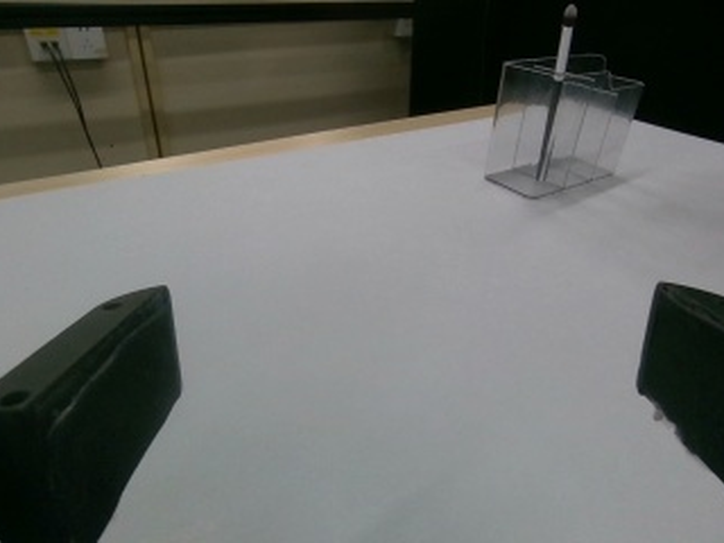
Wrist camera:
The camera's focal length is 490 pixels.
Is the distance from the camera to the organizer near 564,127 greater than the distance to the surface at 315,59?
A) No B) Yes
A)
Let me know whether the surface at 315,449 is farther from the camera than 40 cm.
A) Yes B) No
B)
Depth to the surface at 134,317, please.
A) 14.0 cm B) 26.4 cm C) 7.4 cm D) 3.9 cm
C)
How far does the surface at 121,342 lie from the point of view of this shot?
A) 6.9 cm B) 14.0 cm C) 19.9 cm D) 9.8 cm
A)
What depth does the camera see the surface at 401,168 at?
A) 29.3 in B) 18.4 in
B)
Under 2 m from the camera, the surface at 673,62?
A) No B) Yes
B)
